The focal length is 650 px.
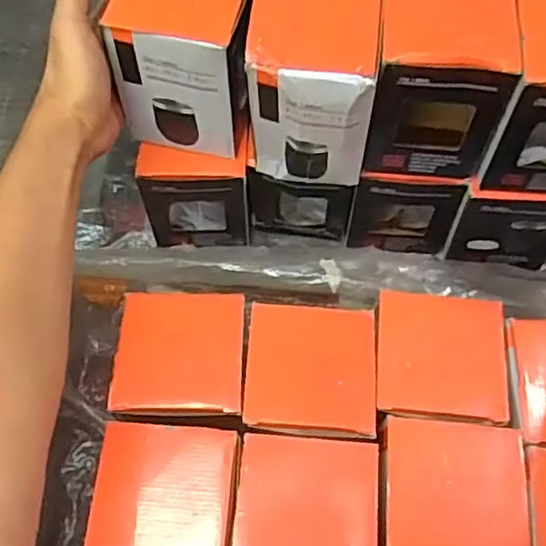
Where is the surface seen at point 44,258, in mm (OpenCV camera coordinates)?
(-135, -9, 381)

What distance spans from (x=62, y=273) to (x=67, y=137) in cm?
9.6

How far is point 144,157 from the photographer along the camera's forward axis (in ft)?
1.730

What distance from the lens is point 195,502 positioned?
408 mm

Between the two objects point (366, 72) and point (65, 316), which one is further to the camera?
point (366, 72)

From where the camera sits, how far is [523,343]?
0.458 m

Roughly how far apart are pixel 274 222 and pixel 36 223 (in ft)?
0.903

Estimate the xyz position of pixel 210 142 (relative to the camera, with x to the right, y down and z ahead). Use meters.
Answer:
(-0.050, -0.103, 0.513)

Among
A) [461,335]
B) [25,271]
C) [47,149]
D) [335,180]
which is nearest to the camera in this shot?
[25,271]

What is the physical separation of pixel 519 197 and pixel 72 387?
1.344 ft

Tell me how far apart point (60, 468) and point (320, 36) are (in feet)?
1.283

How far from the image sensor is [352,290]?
0.540 meters

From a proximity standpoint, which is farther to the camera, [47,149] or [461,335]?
[461,335]

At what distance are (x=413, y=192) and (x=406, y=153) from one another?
0.048 m

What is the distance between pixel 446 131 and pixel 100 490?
14.83 inches

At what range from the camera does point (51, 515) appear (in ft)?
1.697

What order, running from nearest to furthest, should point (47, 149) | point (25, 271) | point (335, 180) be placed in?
point (25, 271)
point (47, 149)
point (335, 180)

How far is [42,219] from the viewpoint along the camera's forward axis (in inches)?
15.42

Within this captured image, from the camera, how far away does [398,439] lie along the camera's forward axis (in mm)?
429

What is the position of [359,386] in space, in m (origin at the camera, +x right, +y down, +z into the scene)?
(0.059, 0.078, 0.444)

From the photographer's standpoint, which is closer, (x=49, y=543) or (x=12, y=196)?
(x=12, y=196)

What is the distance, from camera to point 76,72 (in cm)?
43.2

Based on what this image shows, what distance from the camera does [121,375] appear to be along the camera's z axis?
44.6cm
